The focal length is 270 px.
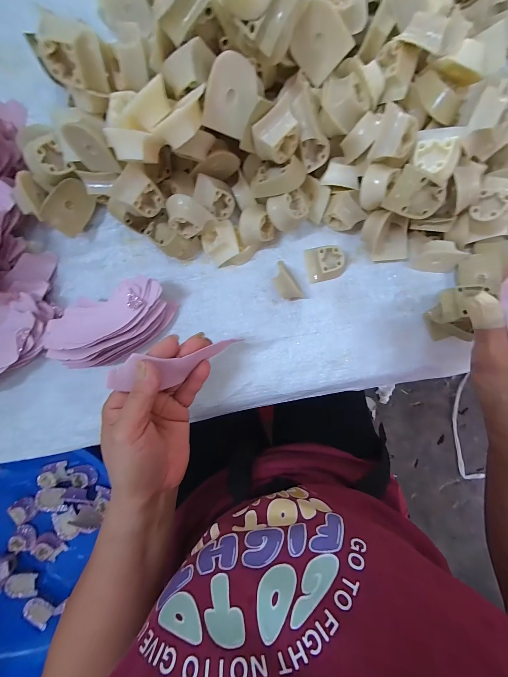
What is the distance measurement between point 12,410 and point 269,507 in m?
0.309

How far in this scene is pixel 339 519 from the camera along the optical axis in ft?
0.719

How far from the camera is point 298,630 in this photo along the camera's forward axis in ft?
0.534

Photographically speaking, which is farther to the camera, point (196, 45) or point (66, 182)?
point (66, 182)

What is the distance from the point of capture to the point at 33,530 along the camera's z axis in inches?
20.87

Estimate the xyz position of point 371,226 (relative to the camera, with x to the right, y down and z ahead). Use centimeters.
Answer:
(12.3, -11.8, 28.6)

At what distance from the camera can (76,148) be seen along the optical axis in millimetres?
263

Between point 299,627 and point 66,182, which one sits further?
point 66,182

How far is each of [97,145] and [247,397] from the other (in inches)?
11.74

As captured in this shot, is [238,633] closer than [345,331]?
Yes

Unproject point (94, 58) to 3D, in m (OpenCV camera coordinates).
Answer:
(-0.132, -0.232, 0.226)

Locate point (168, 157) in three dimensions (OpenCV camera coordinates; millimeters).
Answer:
(-91, -194, 293)

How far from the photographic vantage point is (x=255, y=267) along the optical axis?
337 mm

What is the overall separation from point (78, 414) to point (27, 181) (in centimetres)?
26.4

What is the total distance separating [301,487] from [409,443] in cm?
95.9

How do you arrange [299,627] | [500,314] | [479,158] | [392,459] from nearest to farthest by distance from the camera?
[299,627] → [500,314] → [479,158] → [392,459]

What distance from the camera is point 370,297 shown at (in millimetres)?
336

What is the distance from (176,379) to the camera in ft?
0.836

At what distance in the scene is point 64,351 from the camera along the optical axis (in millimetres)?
289

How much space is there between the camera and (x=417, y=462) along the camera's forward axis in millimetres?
1030

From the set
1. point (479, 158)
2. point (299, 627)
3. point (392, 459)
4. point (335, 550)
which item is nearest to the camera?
point (299, 627)

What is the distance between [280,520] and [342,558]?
0.063m

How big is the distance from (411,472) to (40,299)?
123.8 cm
